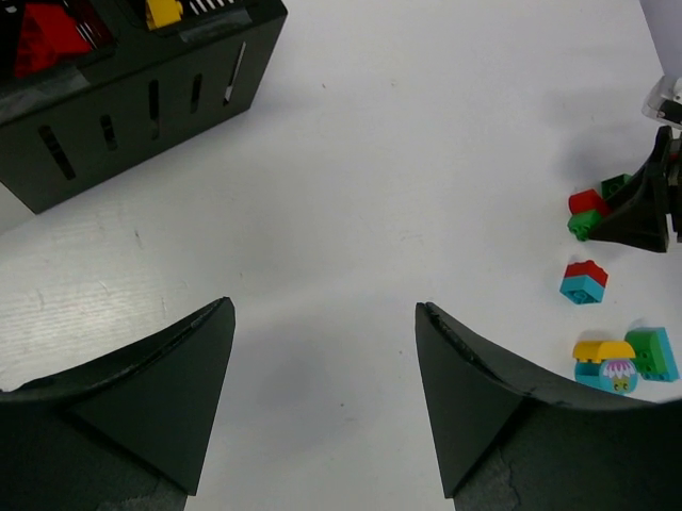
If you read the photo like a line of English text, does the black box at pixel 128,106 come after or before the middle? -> before
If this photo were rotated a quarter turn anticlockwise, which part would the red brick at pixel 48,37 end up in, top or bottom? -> bottom
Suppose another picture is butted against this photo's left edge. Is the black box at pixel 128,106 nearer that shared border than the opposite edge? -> yes
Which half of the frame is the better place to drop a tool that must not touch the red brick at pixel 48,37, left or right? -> right
